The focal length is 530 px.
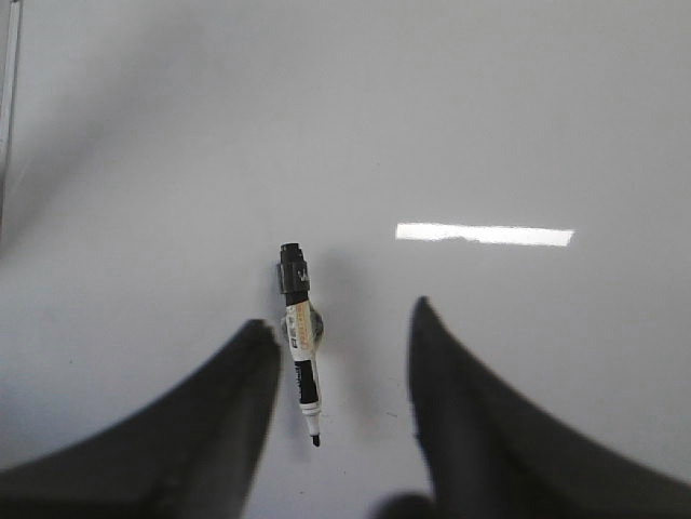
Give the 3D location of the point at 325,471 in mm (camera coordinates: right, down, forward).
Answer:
(-15, 168, 380)

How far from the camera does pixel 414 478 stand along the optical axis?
0.377 metres

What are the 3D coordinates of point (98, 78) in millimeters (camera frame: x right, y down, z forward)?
(-187, -118, 402)

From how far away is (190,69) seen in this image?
1.318 feet

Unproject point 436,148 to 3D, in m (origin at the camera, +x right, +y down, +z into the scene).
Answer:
(0.067, -0.065, 0.394)

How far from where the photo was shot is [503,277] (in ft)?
1.266

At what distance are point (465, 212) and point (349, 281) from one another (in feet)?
0.327

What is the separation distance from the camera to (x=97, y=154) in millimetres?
398

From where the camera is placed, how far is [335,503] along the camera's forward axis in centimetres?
37.8

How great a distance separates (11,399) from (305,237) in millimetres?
243

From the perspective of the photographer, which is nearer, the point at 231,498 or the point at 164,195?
the point at 231,498

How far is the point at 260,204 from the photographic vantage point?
39.4cm

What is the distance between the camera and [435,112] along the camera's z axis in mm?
396

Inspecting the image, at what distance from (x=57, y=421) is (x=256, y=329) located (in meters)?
0.351

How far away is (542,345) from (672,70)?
22.3 centimetres

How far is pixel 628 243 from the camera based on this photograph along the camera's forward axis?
38.5 cm

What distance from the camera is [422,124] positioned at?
39.6 centimetres

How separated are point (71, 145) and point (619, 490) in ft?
1.389

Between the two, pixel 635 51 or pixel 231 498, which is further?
pixel 635 51

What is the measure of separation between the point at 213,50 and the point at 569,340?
0.338 m

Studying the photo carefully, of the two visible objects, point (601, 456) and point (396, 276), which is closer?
point (601, 456)
